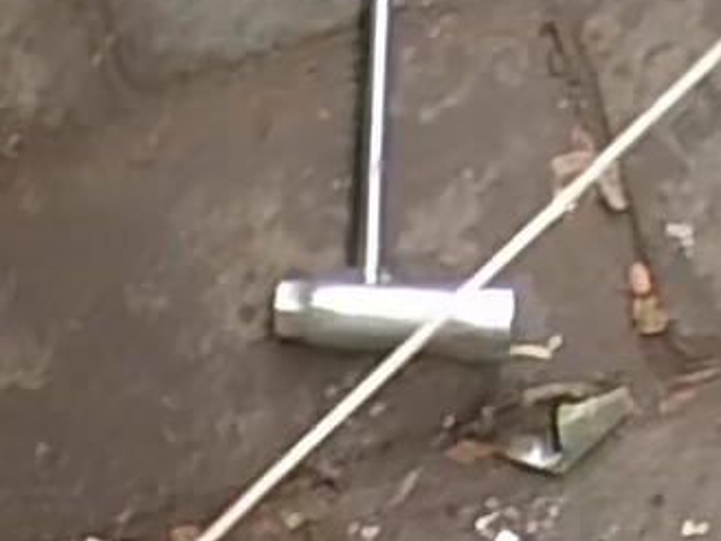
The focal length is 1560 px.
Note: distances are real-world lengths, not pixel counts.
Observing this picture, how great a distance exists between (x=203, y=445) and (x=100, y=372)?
0.040 meters

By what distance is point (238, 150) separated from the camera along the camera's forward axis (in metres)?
0.478

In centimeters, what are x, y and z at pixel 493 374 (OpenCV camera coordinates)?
(4.1, 3.2, 47.8)

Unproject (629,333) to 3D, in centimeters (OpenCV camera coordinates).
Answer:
(8.2, 1.9, 48.0)

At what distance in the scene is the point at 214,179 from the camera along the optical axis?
47.9cm

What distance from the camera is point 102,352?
486mm

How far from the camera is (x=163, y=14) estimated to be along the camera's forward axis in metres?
0.476

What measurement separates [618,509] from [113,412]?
6.33 inches

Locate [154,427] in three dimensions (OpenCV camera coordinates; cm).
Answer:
(-6.5, 4.9, 48.7)

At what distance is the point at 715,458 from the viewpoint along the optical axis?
0.482m

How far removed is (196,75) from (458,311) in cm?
10.8

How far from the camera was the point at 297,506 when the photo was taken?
0.491 meters

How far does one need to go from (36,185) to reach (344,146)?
9.7 cm

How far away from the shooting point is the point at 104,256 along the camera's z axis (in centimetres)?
48.4

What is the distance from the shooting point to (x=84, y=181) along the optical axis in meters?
0.483

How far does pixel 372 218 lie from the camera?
18.39 inches

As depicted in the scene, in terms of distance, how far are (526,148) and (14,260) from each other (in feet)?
0.533

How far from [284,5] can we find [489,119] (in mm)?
71
